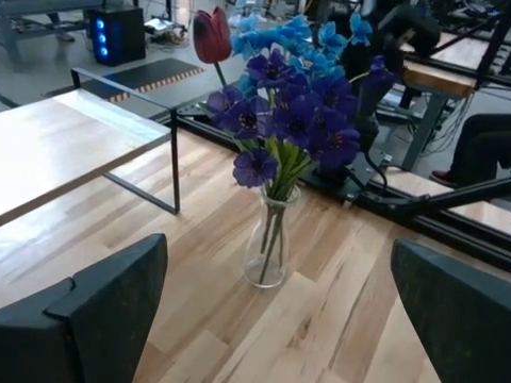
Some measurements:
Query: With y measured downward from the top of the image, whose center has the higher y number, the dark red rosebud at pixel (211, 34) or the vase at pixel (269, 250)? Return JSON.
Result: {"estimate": "the vase"}
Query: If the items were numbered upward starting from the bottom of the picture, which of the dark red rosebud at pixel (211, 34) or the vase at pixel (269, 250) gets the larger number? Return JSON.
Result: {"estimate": "the dark red rosebud"}
